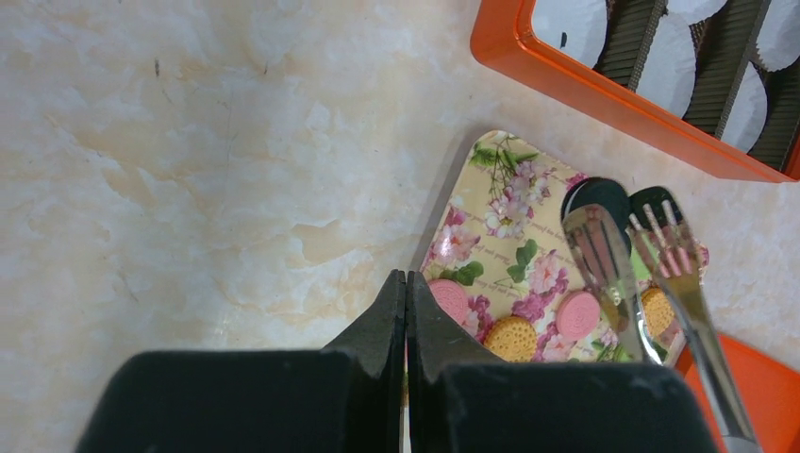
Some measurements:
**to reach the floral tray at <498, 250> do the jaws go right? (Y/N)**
Y

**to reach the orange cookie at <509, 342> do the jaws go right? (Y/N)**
Y

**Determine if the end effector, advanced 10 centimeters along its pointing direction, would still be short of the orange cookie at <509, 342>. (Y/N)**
N

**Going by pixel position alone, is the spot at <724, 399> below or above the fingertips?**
below

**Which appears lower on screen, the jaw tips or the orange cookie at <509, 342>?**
the orange cookie at <509, 342>

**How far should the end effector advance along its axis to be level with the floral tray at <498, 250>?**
11 centimeters

